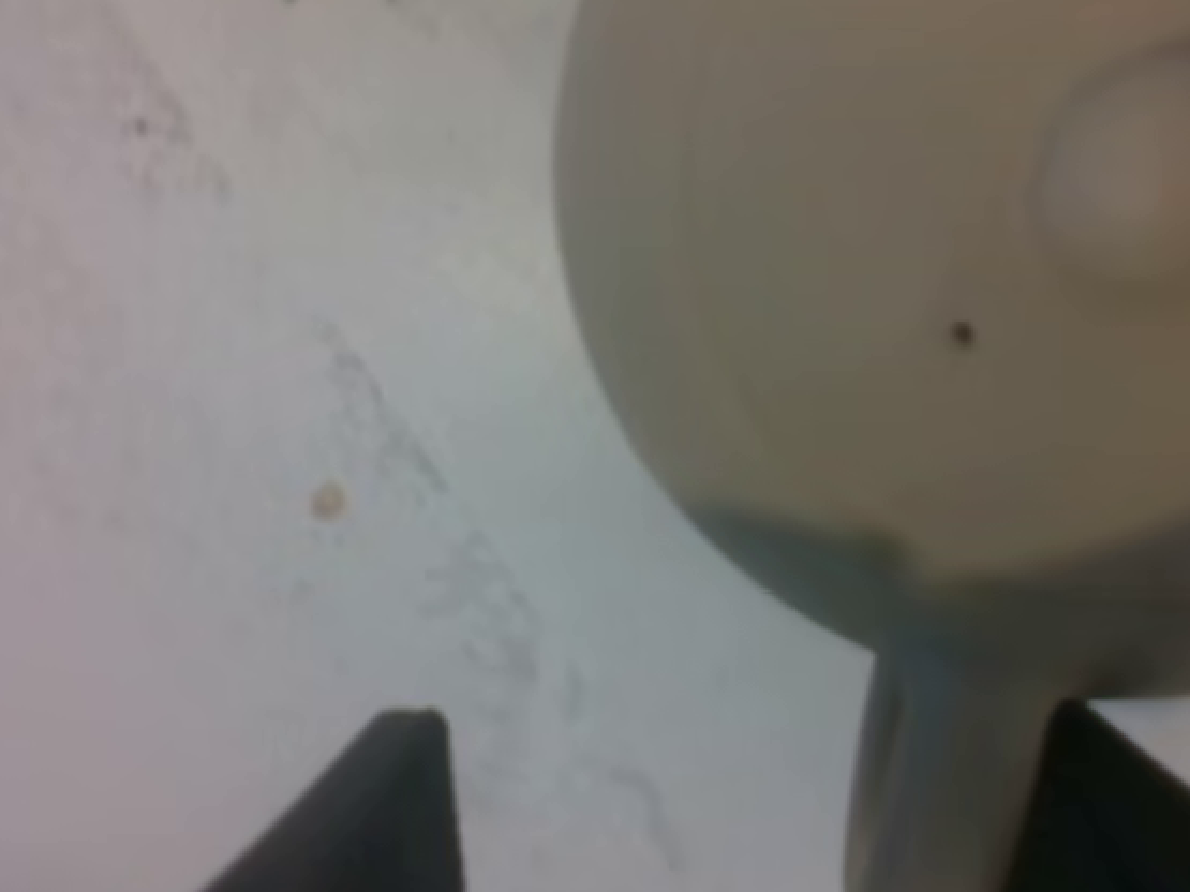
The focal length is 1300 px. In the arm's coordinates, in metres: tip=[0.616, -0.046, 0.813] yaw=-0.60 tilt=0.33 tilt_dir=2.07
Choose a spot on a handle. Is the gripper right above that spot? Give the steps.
Handle: pixel (953, 732)
Where the gripper would land: (790, 550)
Offset right in the image ≈ 0.023 m
Offset up in the image ≈ 0.007 m (measured in the arm's xy plane; from this camera angle, the point appears below the landing spot)
Image right, in the arm's axes = (cos(yaw), sin(yaw)) = (cos(-0.60), sin(-0.60)) = (0.825, -0.565)
Image up, in the arm's axes = (-sin(yaw), cos(yaw)) = (0.565, 0.825)
Move = offset right * image right + offset up * image up = 0.023 * (0.825, -0.565) + 0.007 * (0.565, 0.825) = (0.023, -0.007) m
Target = tip + move = (0.616, -0.046) + (0.023, -0.007) = (0.639, -0.053) m
Distance to move = sqrt(0.023^2 + (-0.007)^2) = 0.024 m
Lined up (within 0.02 m)? 0.024 >= 0.02, so no
